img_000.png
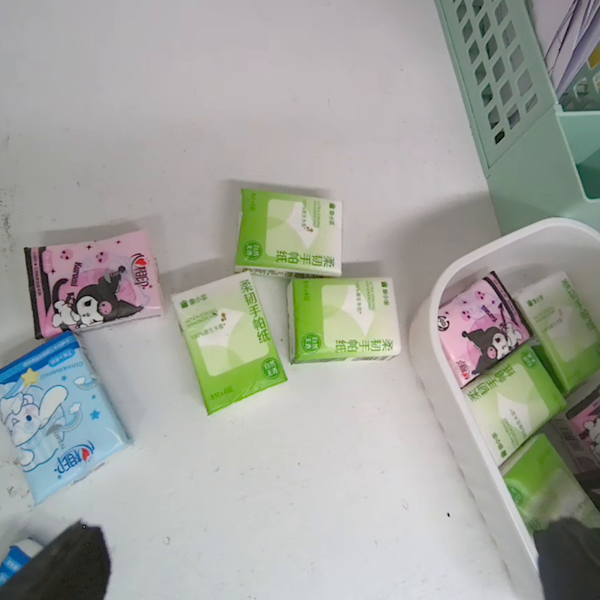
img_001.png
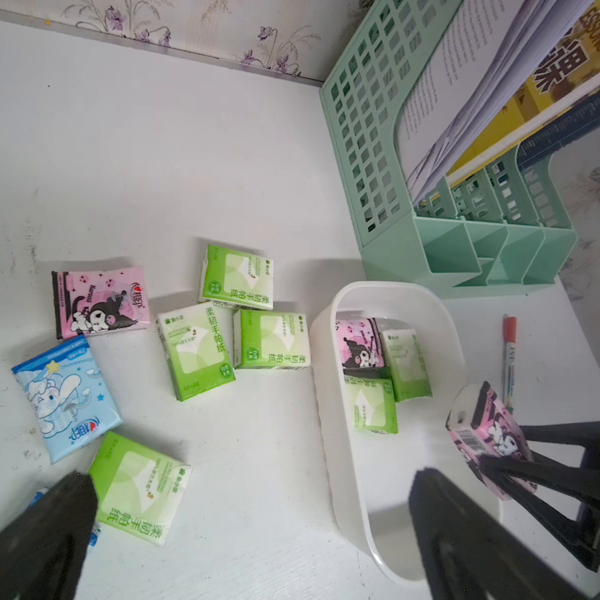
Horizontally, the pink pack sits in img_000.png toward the left.
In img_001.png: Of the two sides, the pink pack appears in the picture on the left.
